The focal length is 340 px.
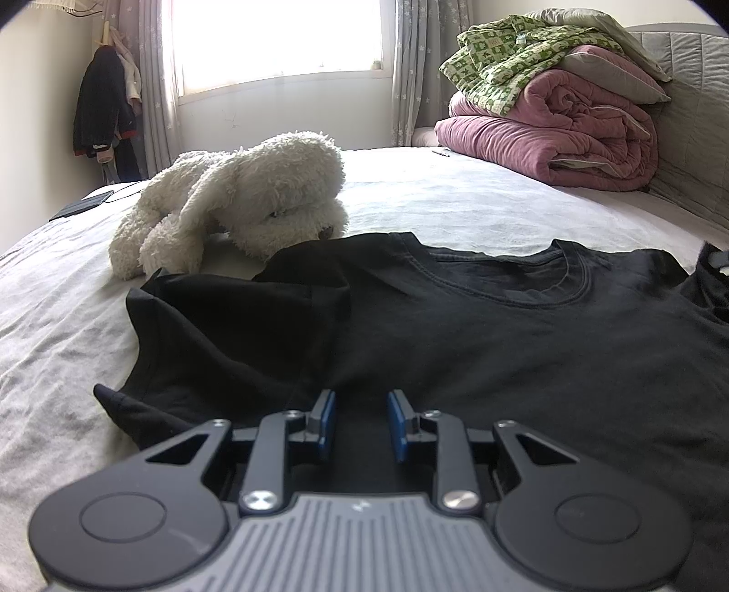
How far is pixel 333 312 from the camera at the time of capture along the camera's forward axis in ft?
0.677

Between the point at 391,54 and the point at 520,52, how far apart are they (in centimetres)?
151.2

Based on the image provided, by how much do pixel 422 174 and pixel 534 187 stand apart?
0.242m

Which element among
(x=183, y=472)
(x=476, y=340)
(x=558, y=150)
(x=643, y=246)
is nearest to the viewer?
(x=183, y=472)

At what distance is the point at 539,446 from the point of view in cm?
7.8

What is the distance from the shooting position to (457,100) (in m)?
0.966

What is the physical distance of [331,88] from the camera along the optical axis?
1849 millimetres

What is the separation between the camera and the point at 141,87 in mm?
1471

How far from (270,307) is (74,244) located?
587mm

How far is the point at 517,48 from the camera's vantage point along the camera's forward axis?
68.1 centimetres

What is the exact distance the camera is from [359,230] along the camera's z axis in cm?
36.7

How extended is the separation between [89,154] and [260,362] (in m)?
2.395

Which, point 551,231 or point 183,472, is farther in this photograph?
point 551,231

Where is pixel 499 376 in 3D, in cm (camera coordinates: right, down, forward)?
(7.0, 2.9, 16.1)

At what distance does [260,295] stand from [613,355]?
0.221 metres

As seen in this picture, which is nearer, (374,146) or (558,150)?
(558,150)

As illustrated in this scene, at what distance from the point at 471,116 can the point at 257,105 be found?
1.595 m

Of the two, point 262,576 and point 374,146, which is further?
point 374,146

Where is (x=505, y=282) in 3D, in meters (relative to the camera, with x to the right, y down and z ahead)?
(0.114, -0.030, 0.250)

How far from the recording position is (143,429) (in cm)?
12.8

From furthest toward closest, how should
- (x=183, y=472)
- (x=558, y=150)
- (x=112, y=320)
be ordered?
1. (x=558, y=150)
2. (x=112, y=320)
3. (x=183, y=472)

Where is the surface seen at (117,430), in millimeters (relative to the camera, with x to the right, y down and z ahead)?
(-129, 58, 140)

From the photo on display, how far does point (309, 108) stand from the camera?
190.0 cm
